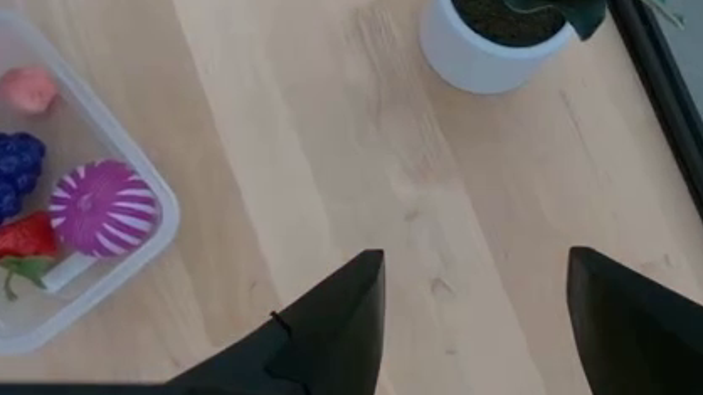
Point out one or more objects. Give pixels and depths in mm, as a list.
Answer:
- small pink fruit (27, 88): 345 mm

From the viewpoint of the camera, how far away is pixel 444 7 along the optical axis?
0.310 metres

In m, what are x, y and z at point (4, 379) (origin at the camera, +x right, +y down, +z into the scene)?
(-0.201, 0.106, 0.351)

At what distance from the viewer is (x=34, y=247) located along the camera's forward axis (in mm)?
331

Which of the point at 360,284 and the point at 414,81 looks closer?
the point at 360,284

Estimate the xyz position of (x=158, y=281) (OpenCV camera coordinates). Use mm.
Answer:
(-118, 52, 359)

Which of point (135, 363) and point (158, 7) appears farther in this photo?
point (158, 7)

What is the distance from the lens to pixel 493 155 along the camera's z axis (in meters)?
0.373

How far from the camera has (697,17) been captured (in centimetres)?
129.6

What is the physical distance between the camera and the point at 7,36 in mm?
335

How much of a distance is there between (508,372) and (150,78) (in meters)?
0.307

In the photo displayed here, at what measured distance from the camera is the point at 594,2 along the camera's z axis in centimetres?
20.2

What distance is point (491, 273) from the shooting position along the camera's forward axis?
362 mm

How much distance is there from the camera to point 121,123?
0.371 meters

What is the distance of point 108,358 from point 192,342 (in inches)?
1.93

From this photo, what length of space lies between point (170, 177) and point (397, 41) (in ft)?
0.584

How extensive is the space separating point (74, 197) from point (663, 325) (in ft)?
1.038
